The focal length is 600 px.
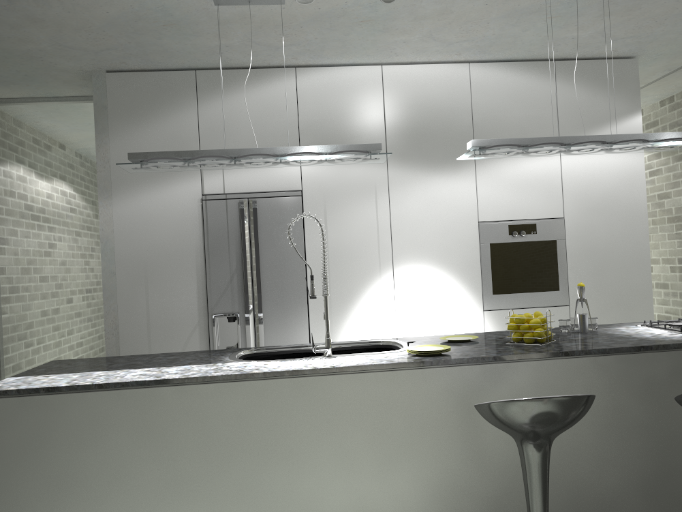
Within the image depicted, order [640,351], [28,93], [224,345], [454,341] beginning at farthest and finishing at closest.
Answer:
1. [28,93]
2. [224,345]
3. [454,341]
4. [640,351]

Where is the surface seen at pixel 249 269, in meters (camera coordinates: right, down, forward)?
(-0.69, 0.10, 4.55)

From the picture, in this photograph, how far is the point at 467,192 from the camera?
4.76 m

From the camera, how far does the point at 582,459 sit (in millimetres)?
2834

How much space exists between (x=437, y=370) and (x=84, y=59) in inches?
132

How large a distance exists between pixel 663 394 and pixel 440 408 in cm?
108

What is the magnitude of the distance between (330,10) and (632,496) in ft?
10.2

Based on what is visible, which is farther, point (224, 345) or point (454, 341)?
point (224, 345)

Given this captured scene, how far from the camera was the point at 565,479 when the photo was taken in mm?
2826

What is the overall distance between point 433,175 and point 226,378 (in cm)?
266

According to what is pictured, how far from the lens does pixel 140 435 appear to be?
266 cm

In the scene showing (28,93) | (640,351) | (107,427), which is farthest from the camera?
(28,93)

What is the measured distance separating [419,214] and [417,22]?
4.70 ft

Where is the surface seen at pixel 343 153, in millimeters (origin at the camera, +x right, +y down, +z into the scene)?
(16, -589, 3485)

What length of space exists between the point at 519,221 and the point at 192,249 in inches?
101

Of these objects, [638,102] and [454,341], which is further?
[638,102]

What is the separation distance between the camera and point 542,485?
234 centimetres

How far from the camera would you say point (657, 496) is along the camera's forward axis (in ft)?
9.39

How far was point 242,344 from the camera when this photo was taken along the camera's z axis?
179 inches

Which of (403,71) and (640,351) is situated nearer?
(640,351)

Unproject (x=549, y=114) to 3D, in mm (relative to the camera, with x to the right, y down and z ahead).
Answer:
(1665, -1126, 4829)

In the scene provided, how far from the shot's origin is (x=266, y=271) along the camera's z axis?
15.0 feet

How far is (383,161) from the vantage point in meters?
3.57
